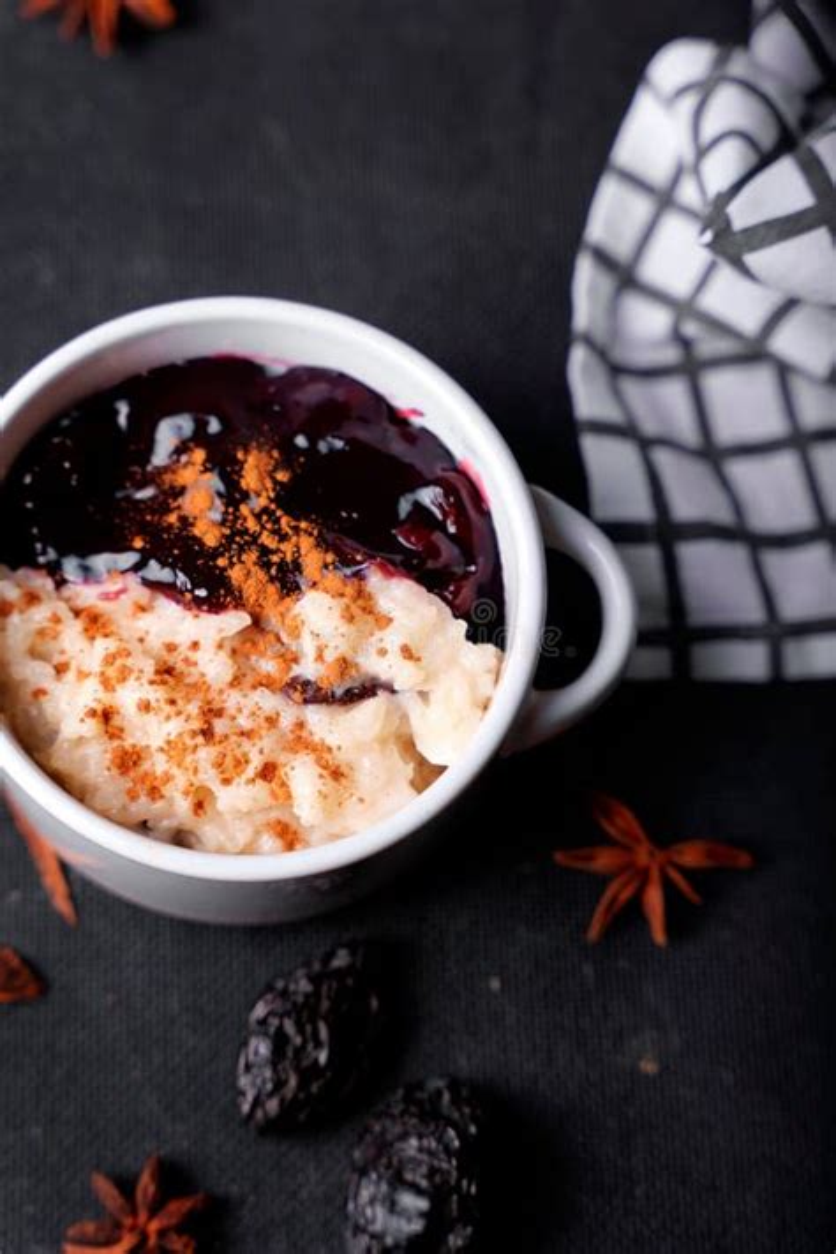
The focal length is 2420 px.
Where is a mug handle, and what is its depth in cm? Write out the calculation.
Pixel: (614, 625)
Opposite edges: (561, 731), (593, 522)
Apparent span = √((593 − 561)² + (731 − 522)²) = 211 px
Real span ≈ 3.2 cm
Distance from the camera = focal length × real span ÷ apparent span = 2420 × 3.2 ÷ 211 = 36.7 cm
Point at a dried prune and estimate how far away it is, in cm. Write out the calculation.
Pixel: (309, 1041)
Opposite edges: (260, 1127), (362, 946)
Apparent span = √((362 − 260)² + (1127 − 946)²) = 208 px
Real span ≈ 3.3 cm
Distance from the camera = focal length × real span ÷ apparent span = 2420 × 3.3 ÷ 208 = 38.4 cm
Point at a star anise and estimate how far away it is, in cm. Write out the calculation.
Pixel: (642, 866)
Opposite edges: (554, 859), (752, 865)
Apparent span = √((752 − 554)² + (865 − 859)²) = 198 px
Real span ≈ 3.3 cm
Distance from the camera = focal length × real span ÷ apparent span = 2420 × 3.3 ÷ 198 = 40.3 cm
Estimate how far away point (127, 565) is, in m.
0.35
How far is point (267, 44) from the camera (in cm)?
42.6
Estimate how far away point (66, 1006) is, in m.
0.39
